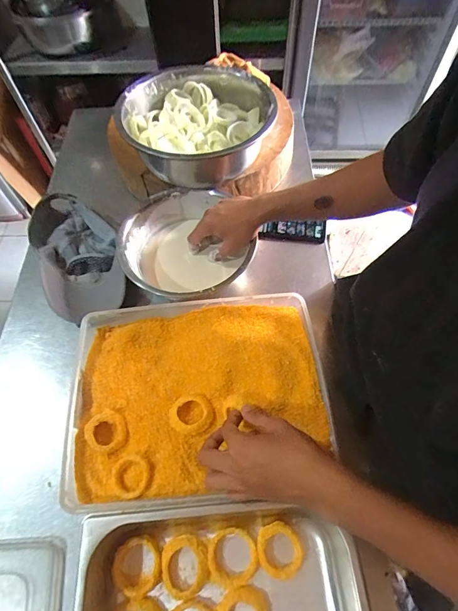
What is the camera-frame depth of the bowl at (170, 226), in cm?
63.7
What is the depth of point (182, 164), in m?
0.61
